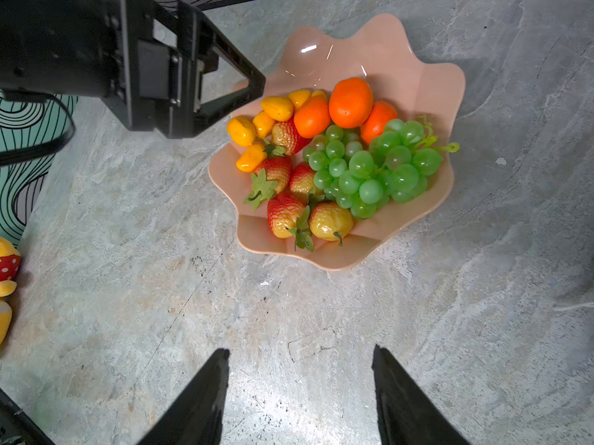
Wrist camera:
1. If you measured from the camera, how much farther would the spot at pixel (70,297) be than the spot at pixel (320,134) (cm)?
15.3
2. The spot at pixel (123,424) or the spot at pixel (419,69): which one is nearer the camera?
spot at pixel (419,69)
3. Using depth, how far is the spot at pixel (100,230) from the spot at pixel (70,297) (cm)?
11.2
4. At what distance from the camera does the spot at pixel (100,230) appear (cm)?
42.7
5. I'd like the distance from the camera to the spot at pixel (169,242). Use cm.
36.8
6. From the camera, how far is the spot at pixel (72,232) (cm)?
45.4
